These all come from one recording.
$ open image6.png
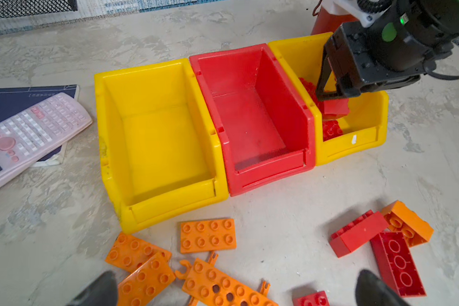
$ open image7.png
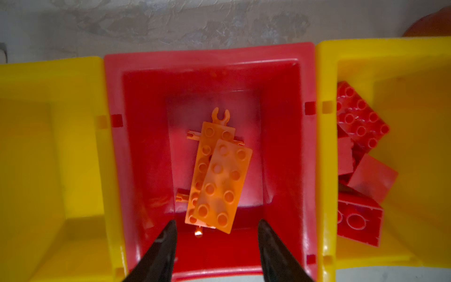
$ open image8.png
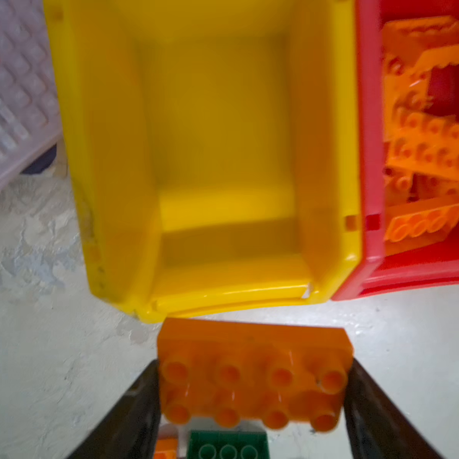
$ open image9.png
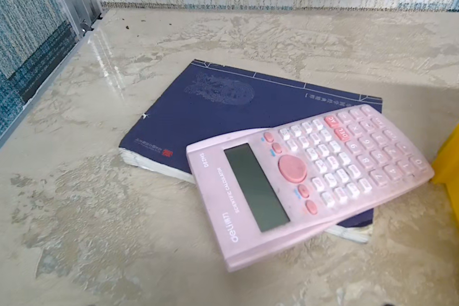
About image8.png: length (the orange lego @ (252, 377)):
2.4 inches.
